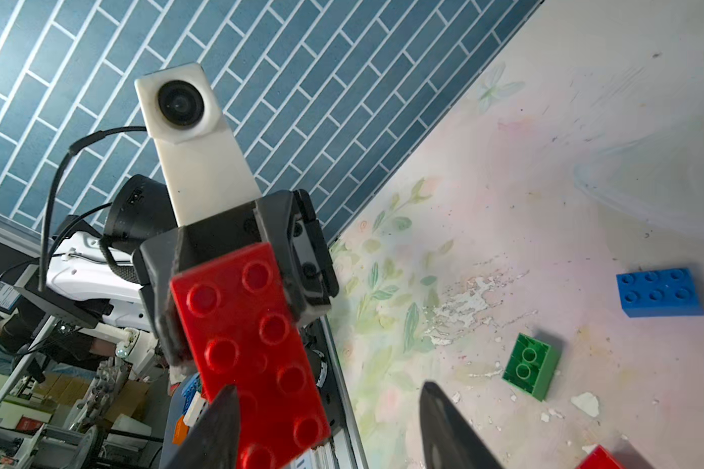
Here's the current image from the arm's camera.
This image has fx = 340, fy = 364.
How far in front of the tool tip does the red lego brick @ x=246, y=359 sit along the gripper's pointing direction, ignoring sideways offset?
0.9 cm

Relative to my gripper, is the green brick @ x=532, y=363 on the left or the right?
right

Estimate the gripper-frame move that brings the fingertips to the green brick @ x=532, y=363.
right: 20.9 cm; down: 19.7 cm; forward: 17.7 cm

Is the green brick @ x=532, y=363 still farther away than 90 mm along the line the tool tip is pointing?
yes

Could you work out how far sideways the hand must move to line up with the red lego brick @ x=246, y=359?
left: 2.3 cm

